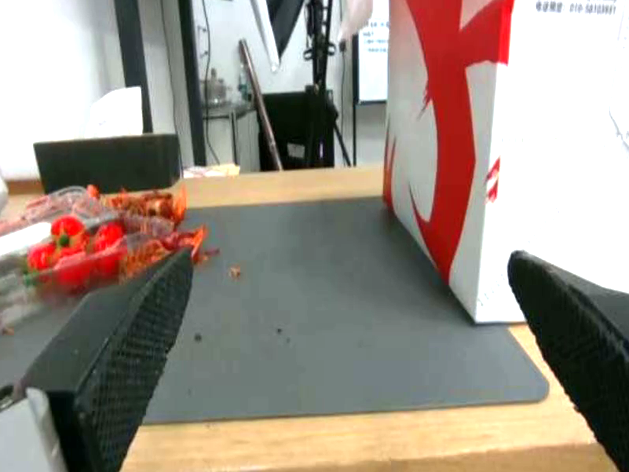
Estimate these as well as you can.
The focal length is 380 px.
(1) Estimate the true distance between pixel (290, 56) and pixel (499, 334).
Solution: roughly 270.7 cm
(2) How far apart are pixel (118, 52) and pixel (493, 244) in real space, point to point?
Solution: roughly 102.5 cm
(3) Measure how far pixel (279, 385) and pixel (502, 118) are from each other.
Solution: roughly 18.8 cm
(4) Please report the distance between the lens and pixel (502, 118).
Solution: roughly 23.6 cm
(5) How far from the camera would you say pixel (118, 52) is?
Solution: roughly 98.1 cm
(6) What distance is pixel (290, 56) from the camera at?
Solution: roughly 275.0 cm
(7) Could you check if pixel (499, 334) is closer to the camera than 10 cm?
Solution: no
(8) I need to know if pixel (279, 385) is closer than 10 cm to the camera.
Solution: no
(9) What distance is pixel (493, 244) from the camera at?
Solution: roughly 25.5 cm
